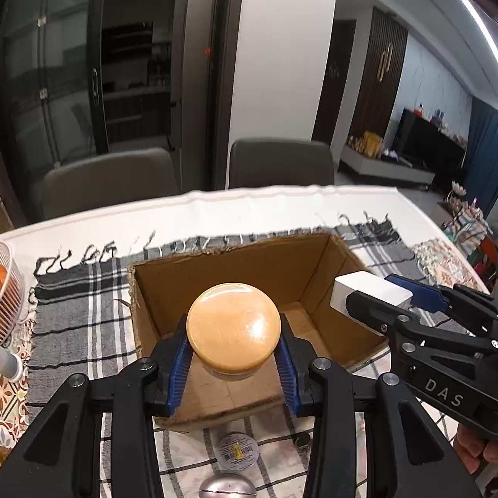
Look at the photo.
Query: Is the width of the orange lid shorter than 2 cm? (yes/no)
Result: No
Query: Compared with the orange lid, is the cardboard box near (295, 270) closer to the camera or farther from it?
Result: Farther
